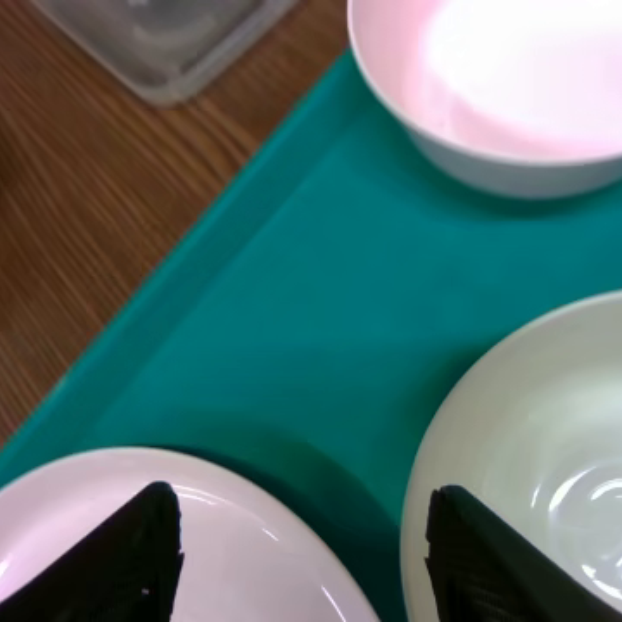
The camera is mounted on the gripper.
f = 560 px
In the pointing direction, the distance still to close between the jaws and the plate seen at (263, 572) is 4.7 cm.
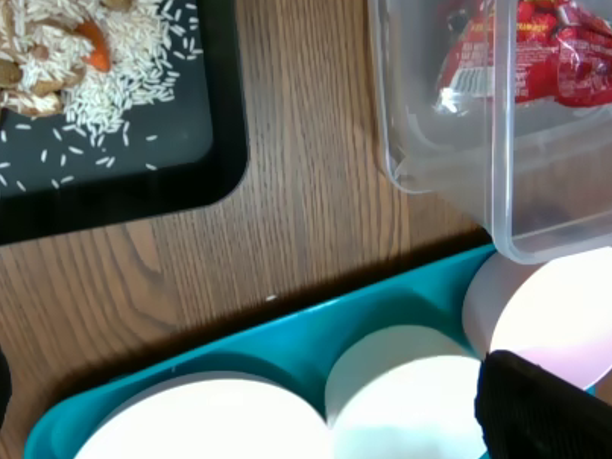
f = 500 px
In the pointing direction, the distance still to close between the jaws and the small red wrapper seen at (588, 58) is 20.9 cm.
